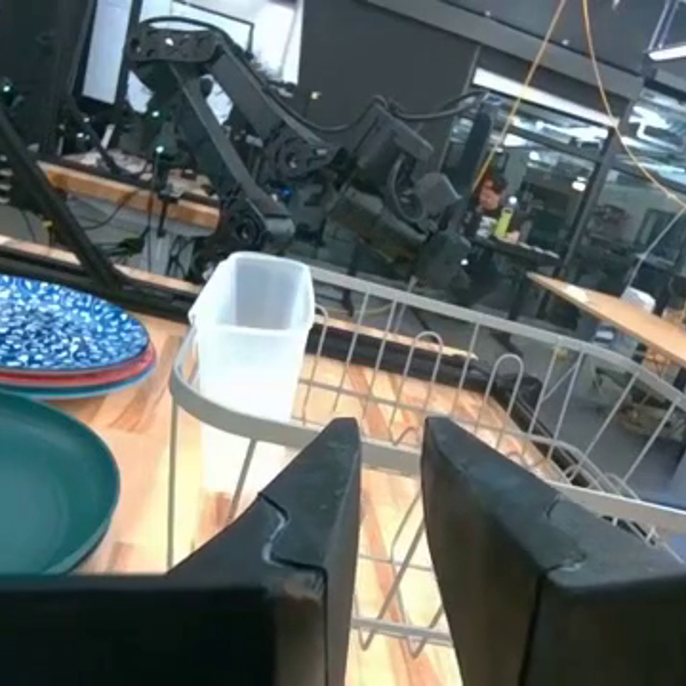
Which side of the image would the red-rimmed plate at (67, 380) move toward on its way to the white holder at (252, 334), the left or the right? right
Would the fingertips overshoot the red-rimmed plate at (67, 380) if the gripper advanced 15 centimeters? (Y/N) N
